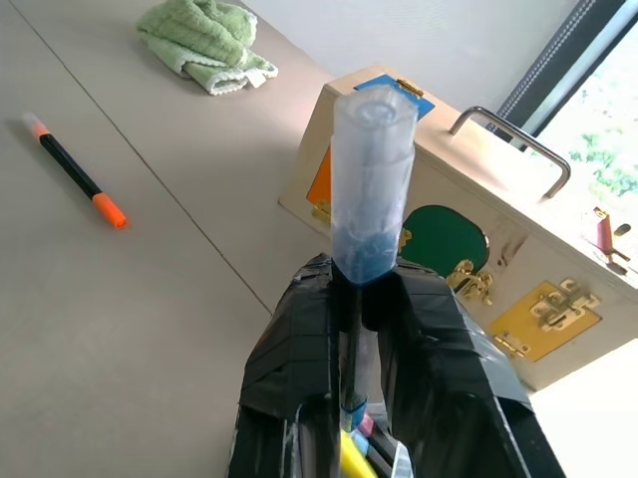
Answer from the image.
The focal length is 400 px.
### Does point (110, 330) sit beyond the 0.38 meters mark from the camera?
No

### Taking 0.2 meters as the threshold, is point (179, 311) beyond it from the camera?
Yes

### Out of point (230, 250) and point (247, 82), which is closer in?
point (230, 250)

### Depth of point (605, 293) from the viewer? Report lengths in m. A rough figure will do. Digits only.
0.27

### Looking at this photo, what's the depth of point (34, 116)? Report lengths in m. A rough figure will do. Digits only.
0.34

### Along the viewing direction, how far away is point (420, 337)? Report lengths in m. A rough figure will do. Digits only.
0.06

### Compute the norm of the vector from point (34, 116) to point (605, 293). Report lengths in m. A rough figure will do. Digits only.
0.48

